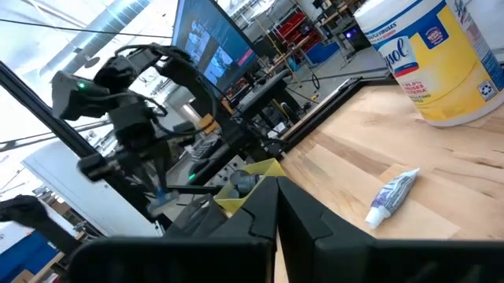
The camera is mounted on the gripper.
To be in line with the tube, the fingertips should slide 17 centimetres right.
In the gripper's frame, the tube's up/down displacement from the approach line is 12 centimetres down.
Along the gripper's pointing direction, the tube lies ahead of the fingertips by 18 centimetres.
